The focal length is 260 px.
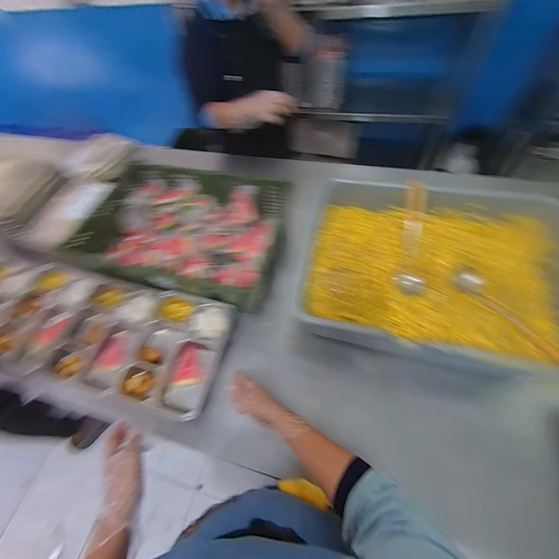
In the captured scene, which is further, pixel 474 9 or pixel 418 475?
pixel 474 9

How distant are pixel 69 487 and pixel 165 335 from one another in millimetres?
1195

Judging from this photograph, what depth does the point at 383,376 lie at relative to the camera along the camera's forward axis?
632mm

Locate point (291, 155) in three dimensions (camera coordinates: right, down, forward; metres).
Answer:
(0.092, -0.920, 1.964)

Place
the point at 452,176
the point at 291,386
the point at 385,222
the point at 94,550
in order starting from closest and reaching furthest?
1. the point at 94,550
2. the point at 291,386
3. the point at 385,222
4. the point at 452,176

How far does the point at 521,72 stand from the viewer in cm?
140.0

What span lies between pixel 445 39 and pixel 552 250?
138.8cm

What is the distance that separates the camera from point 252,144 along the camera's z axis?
60.98 inches

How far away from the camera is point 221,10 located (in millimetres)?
883

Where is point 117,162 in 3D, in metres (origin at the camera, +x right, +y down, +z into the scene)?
(-0.682, -0.494, 1.109)

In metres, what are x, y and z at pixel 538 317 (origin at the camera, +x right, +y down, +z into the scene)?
(0.562, 0.082, 0.573)

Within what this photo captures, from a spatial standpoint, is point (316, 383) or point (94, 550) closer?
point (94, 550)

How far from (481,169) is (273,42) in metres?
1.627

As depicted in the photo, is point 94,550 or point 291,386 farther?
point 291,386

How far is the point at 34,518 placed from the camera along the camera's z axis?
1.196 metres

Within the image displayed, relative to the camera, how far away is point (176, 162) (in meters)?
1.178

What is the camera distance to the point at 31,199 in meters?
0.841

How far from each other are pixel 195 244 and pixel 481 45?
5.534ft

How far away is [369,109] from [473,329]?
163.2 cm

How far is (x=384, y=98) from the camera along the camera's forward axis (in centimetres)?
161.4

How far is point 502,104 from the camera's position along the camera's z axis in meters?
1.527

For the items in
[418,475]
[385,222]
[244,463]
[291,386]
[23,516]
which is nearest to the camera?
[418,475]

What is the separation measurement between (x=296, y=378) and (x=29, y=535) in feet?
5.023
